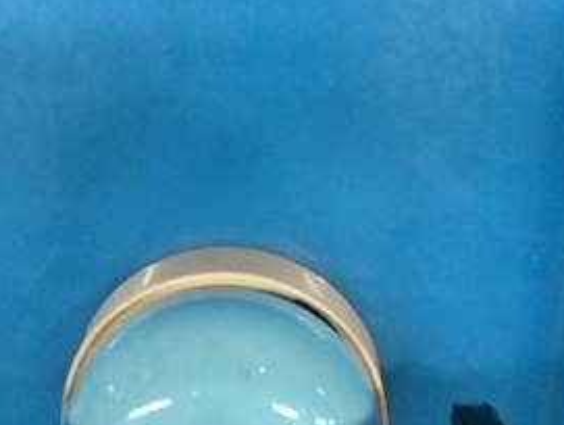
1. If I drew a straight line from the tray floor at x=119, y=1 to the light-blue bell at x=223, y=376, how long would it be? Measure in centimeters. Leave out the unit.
7.2
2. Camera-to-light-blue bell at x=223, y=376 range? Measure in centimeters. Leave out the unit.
13.5
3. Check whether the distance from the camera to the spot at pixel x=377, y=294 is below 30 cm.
yes
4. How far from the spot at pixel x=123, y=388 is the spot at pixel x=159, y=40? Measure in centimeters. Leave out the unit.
6.4
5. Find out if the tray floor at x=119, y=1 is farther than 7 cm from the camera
yes
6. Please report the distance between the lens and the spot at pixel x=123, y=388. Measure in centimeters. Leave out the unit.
13.9
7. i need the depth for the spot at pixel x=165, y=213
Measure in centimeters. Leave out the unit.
16.3
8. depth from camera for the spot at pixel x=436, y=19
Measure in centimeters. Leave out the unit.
15.2
